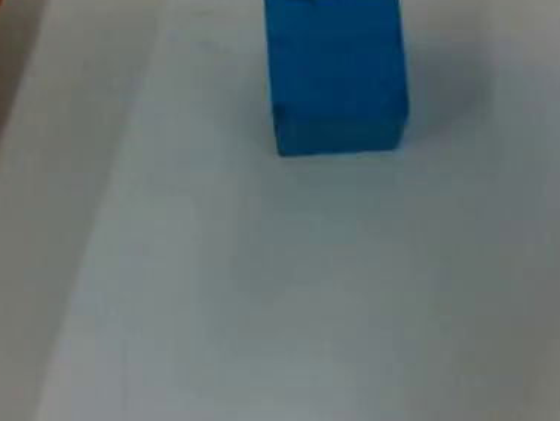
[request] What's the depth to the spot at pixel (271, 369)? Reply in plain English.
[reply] The camera sees the spot at pixel (271, 369) at a depth of 0.362 meters.
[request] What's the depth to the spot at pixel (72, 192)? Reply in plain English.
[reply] The camera sees the spot at pixel (72, 192) at a depth of 0.384 meters.
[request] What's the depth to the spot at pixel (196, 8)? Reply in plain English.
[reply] The camera sees the spot at pixel (196, 8) at a depth of 0.403 meters.
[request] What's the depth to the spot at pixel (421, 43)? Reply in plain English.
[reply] The camera sees the spot at pixel (421, 43) at a depth of 0.394 meters.
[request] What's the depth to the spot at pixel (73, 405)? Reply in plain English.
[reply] The camera sees the spot at pixel (73, 405) at a depth of 0.362 meters.
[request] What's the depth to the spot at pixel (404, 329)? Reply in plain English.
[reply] The camera sees the spot at pixel (404, 329) at a depth of 0.364 meters.
